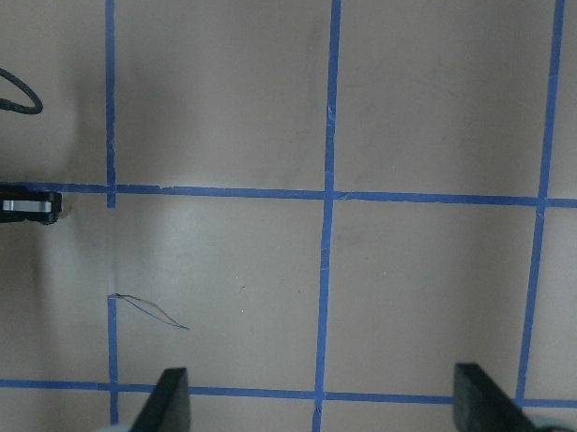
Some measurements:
Looking through the camera, the spot at pixel (81, 165) is about 490 mm away.
The estimated depth of the spot at pixel (127, 102) from the camera is 481 mm.
In this image, the depth of the spot at pixel (96, 363) is roughly 520 mm.
